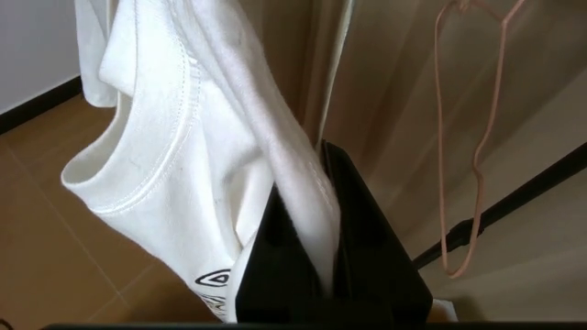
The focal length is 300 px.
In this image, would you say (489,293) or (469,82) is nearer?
(469,82)

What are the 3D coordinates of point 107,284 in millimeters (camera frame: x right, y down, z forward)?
(-649, 430, 1042)

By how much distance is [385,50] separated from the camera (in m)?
0.613

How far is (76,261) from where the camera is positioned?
1.065 metres

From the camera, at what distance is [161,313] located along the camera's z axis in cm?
102.2

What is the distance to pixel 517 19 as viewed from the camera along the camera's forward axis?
1.413 ft

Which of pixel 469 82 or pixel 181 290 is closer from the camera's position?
pixel 469 82

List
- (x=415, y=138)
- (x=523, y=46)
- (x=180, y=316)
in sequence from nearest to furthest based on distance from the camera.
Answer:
(x=523, y=46), (x=415, y=138), (x=180, y=316)

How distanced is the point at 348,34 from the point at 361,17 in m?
0.059

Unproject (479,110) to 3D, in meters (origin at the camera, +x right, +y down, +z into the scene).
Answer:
(0.362, -0.103, 0.558)

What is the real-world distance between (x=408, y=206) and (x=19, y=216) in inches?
55.77

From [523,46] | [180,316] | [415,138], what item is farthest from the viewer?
[180,316]

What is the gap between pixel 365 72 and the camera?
68.5cm

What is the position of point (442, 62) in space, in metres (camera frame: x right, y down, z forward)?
(0.286, -0.191, 0.548)

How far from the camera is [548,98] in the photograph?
458mm

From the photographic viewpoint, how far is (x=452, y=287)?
3.114 feet

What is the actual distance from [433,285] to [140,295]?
3.409 ft

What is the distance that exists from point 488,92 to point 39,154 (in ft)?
5.199

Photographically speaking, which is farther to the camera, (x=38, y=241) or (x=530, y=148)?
(x=38, y=241)

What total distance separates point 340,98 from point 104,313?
1.053m

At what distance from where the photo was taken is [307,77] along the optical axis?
83.8 cm

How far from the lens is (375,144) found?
0.823 metres

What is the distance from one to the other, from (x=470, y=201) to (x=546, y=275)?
0.237 meters
